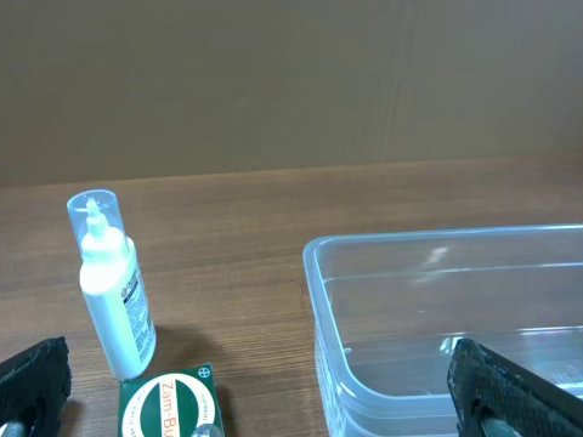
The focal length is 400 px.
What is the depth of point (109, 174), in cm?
60.1
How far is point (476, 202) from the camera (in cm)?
51.9
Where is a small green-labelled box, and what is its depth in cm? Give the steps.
Location: (170, 407)
Edges: (120, 400), (216, 400)
Span in pixels = 216 - 120 = 96 px
True span ≈ 6.1 cm
Distance = focal length · true span / span in pixels = 400 · 6.1 / 96 = 25.4 cm
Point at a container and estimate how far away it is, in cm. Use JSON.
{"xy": [530, 289], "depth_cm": 30.3}
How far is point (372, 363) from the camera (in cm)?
30.0
